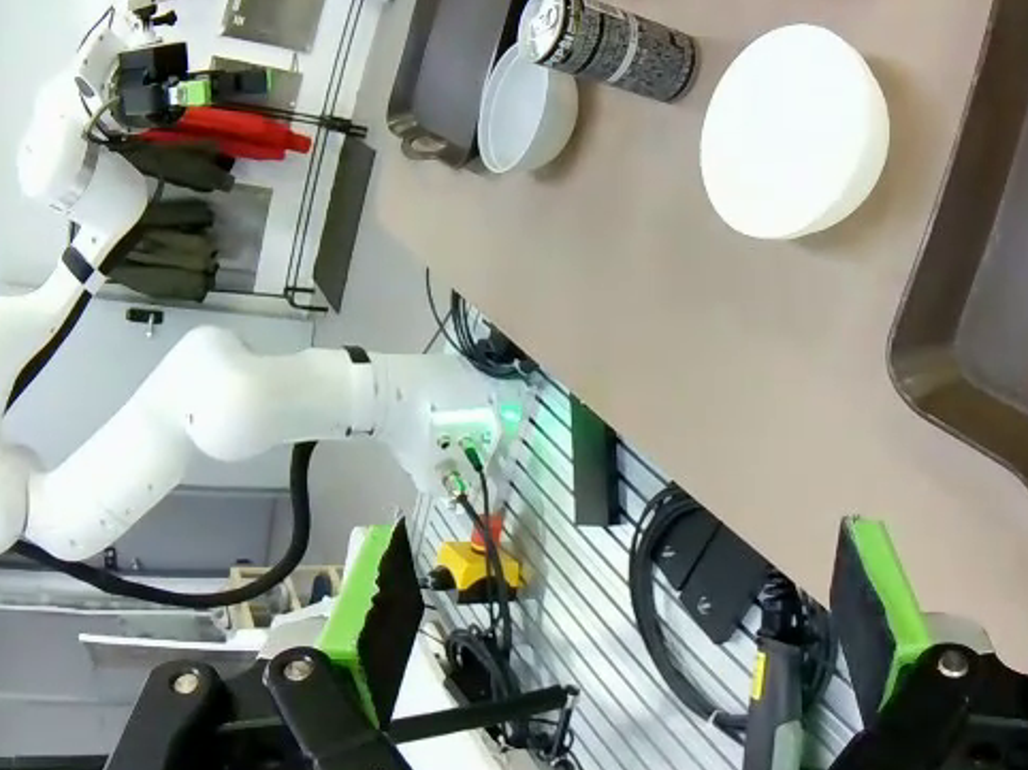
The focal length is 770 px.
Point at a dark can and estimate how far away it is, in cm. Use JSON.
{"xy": [572, 35], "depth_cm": 44.6}
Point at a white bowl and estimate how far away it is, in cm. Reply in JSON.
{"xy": [529, 101], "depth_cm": 63.5}
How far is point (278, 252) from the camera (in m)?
4.532
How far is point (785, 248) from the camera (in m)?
0.434
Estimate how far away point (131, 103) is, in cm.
65.2
